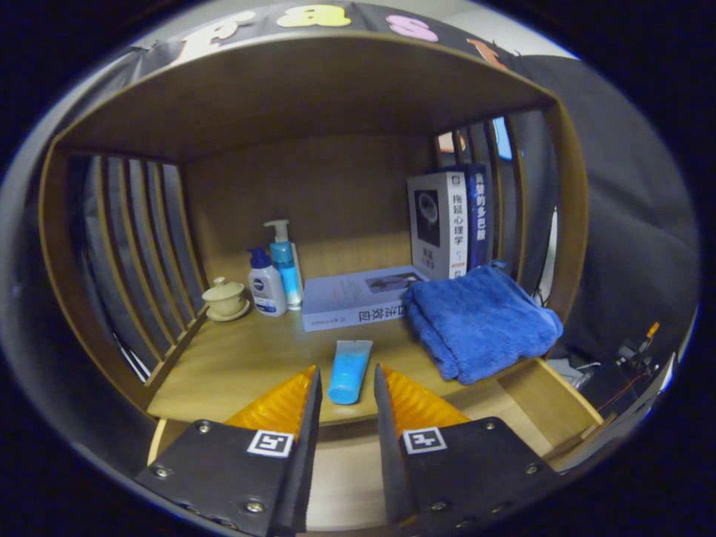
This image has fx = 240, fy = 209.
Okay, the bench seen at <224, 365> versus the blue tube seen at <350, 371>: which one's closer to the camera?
The blue tube

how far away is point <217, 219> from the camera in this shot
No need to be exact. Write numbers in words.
Sixteen inches

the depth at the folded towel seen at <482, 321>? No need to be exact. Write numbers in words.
Nine inches

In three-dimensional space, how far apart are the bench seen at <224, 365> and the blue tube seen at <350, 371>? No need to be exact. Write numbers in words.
Seven inches

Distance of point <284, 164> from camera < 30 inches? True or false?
True

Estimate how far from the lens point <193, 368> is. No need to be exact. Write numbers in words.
Ten inches

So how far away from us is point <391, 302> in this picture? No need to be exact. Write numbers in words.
Fourteen inches

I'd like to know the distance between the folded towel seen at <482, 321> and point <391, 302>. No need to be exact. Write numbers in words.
Six inches

